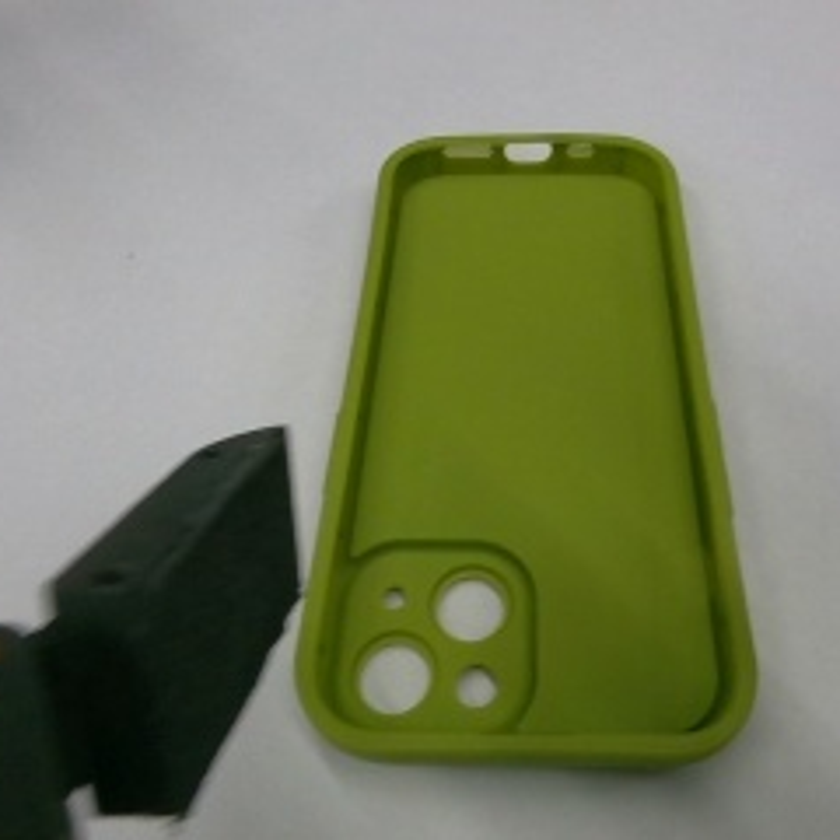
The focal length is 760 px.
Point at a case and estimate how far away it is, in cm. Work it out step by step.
Pixel: (533, 404)
Endpoints: (334, 449), (719, 449)
Span in pixels = 719 - 334 = 385 px
Physical span ~ 7.7 cm
Depth = focal length * physical span / span in pixels = 760 * 7.7 / 385 = 15.2 cm
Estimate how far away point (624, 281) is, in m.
0.187
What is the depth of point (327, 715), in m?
0.123
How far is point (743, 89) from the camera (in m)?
0.235
